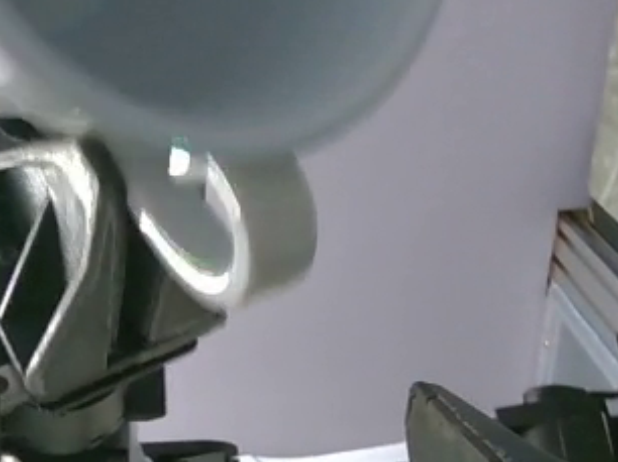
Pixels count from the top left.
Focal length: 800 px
The estimated depth of point (106, 237) from the camera is 15.5 centimeters.
Depth comparison of point (221, 132) and point (419, 228): the farther is point (419, 228).
Of the two, point (348, 333) and point (35, 168), the farther is point (348, 333).
